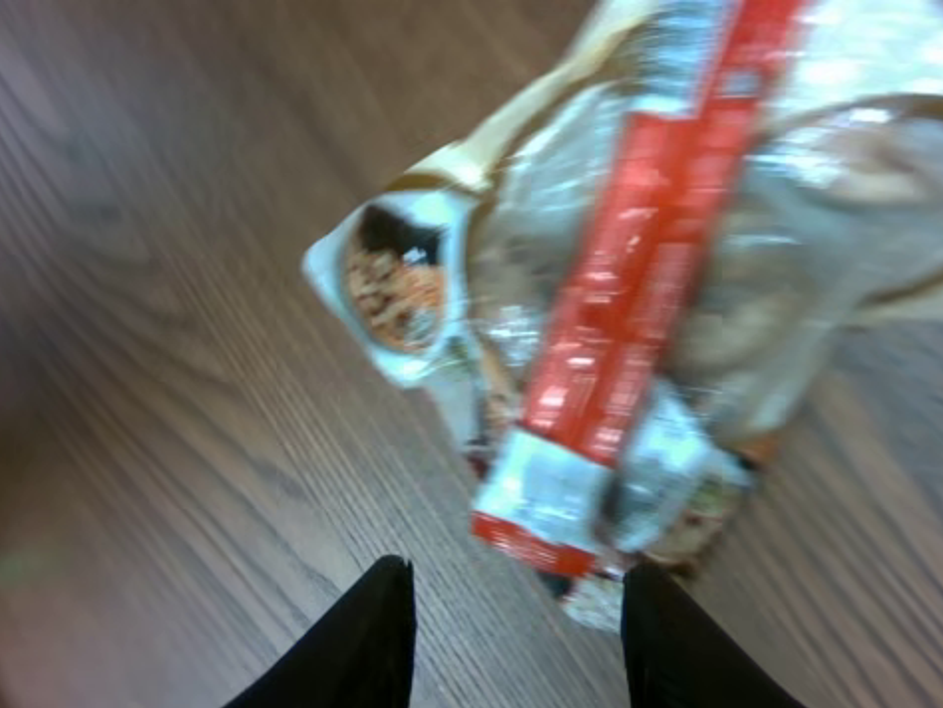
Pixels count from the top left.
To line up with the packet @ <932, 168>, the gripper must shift right.
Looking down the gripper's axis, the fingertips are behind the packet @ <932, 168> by 3.1 in.
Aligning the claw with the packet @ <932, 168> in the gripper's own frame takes 3.6 in right and 1.9 in up.
